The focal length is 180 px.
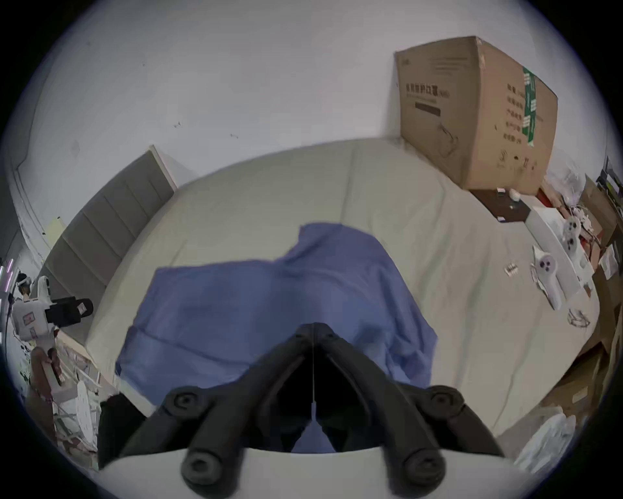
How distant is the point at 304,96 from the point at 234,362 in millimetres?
1072

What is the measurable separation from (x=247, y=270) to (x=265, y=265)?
0.146 ft

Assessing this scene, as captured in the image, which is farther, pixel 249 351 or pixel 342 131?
pixel 342 131

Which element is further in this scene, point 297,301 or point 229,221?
point 229,221

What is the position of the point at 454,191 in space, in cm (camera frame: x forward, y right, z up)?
(43.4, 43.6, 17.7)

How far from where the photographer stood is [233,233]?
19.09 inches

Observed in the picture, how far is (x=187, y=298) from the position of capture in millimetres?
359

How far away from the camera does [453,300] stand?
244 mm

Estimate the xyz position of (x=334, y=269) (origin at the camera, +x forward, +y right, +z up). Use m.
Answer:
(0.331, 0.042, -0.036)

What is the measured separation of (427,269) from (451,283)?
0.05 metres

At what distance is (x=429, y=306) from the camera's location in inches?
9.84

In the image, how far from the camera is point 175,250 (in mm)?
506

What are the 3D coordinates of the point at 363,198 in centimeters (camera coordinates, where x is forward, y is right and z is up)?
(47.1, 14.0, 13.7)

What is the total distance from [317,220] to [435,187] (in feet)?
1.25

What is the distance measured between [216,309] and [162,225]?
650 mm

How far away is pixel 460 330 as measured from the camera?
20.8cm

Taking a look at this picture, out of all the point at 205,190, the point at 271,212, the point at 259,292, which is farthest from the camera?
the point at 205,190

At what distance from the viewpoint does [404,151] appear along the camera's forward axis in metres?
0.67

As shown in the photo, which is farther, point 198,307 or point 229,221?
point 229,221

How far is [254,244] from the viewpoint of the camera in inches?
17.02

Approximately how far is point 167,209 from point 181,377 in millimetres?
921

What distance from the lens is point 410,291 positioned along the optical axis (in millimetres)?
276

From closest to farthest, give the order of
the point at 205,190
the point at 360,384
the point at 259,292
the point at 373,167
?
the point at 360,384, the point at 259,292, the point at 373,167, the point at 205,190
